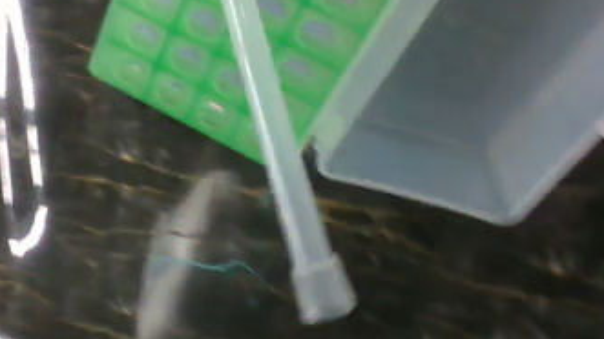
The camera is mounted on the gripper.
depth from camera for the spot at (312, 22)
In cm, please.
26.0 cm
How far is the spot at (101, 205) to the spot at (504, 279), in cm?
25.3 cm
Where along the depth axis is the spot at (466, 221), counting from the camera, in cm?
46.3 cm
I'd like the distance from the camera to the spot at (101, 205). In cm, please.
53.6 cm
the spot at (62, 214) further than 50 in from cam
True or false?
false
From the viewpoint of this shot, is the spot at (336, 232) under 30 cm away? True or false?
false
